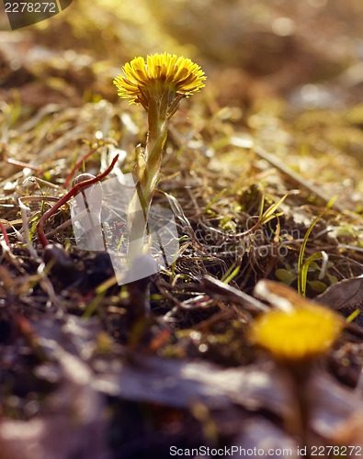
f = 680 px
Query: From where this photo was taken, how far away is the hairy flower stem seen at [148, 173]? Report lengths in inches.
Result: It's 7.8 in away.
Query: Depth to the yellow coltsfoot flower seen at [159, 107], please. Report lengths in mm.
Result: I'd estimate 199 mm.
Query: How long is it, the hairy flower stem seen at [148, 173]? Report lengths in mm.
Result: Estimated 50 mm.
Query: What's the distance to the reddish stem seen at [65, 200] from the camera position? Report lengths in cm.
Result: Around 20.7 cm.
